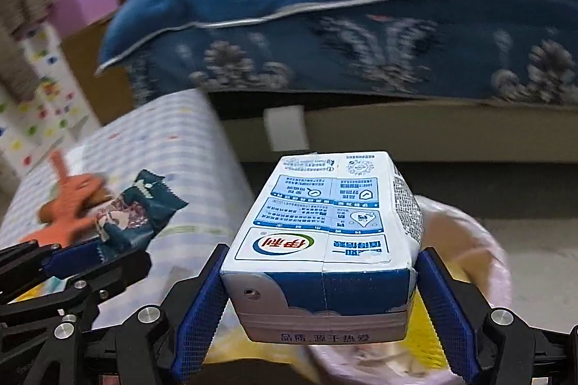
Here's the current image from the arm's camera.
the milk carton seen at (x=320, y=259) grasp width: 3 inches.
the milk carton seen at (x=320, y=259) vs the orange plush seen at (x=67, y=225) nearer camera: The milk carton.
